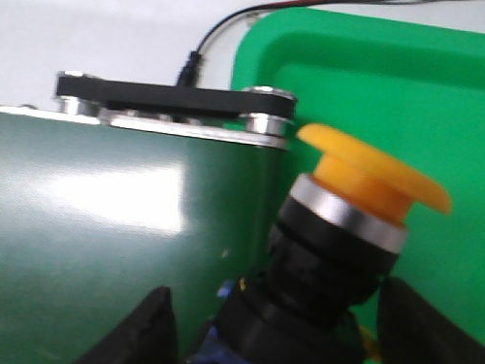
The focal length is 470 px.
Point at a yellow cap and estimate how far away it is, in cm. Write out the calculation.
Pixel: (365, 176)
Endpoints: (357, 206), (384, 152)
Size in pixels = √((384 − 357)² + (206 − 152)²) = 60 px
Physical size ≈ 1.3 cm
Depth = focal length × physical size / size in pixels = 470 × 1.3 / 60 = 10.2 cm
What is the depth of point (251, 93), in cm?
21.3
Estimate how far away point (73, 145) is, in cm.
20.0
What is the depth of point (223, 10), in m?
0.278
